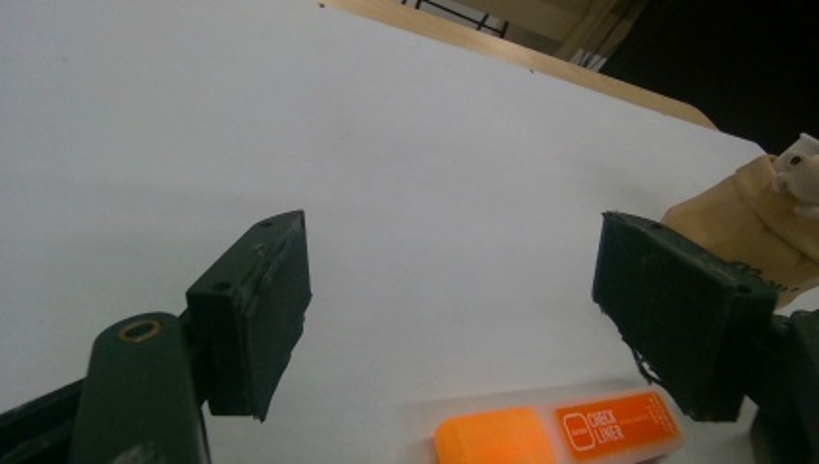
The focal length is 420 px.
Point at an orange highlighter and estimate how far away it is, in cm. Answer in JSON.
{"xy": [619, 428], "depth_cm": 15.8}
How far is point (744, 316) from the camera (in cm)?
6.6
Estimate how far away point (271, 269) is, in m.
0.075
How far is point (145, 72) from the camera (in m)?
0.196
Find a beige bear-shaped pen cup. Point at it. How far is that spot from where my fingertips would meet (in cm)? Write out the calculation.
Where the fingertips would meet: pixel (446, 239), depth ≈ 11.2 cm
Beige bear-shaped pen cup: pixel (748, 219), depth ≈ 23.5 cm
Forward = object depth - fingertip depth = 23.5 - 11.2 = 12.3 cm
Right of the fingertips ≈ 18.1 cm
Down from the fingertips ≈ -0.9 cm
Distance = sqrt(forward^2 + right^2 + down^2) = sqrt(12.3^2 + 18.1^2 + (-0.9)^2) = 21.9 cm
